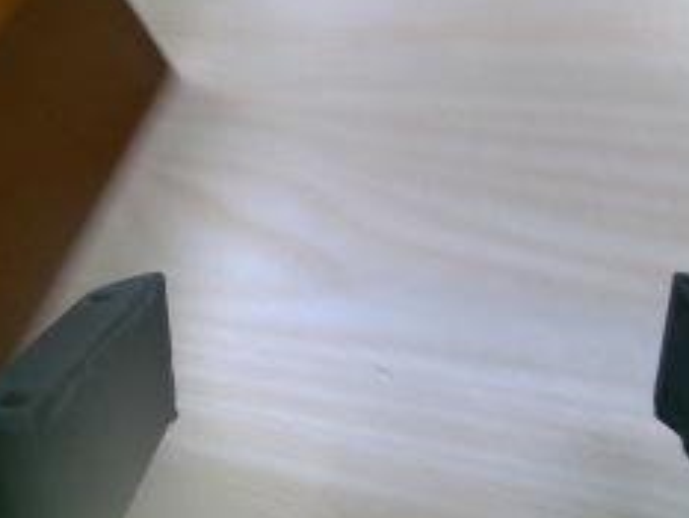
Given the spot at (31, 498) and the spot at (335, 427), return the one closer to the camera. Format: JSON
=> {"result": "spot at (31, 498)"}
Given the spot at (279, 392) and the spot at (99, 10), return the one closer to the camera. Format: JSON
=> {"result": "spot at (279, 392)"}
Given the spot at (637, 338) and the spot at (687, 42), return the one closer to the camera. Format: JSON
=> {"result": "spot at (637, 338)"}
100 millimetres: is the spot at (385, 386) farther than that from the camera? Format: JSON
=> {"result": true}
Could you tell me how far apart the spot at (637, 338) and the spot at (31, 498) really are in mm? Roughly is fine. Format: JSON
=> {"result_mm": 133}
Checking: how far is the spot at (385, 386) from the spot at (279, 392) in mm? Roughly is fine. Format: JSON
=> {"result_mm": 28}
Measure the spot at (99, 10) to the spot at (687, 42), straight line. Give it in mm. Roughly is fine. Format: JSON
=> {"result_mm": 173}
